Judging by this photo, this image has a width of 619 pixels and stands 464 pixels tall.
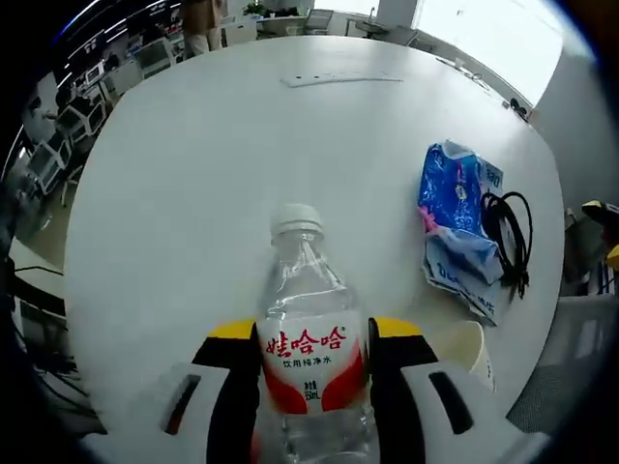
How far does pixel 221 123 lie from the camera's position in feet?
0.72

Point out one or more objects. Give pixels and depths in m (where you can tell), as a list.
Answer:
- blue packet (455,217): 0.151 m
- clear water bottle (311,338)
- red-and-white label (309,360): 0.069 m

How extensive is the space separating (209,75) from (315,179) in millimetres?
415

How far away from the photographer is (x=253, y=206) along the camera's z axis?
6.51 inches

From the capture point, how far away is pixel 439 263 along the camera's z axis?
13.3cm

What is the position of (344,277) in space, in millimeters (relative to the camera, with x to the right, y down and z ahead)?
(21, 34, 143)

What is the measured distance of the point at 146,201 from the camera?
16.0 centimetres

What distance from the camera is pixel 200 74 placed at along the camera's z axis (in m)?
0.33

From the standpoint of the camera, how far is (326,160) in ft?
0.64

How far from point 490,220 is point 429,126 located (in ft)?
0.63

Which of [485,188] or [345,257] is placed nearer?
[345,257]

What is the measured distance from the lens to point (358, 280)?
143 mm

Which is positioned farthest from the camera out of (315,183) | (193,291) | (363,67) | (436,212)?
(363,67)

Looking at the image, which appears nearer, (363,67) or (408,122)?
(408,122)

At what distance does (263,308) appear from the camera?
129mm

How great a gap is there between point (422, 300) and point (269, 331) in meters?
0.12

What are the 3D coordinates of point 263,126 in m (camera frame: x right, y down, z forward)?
(-0.063, -0.126, 0.218)

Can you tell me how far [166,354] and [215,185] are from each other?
156 mm
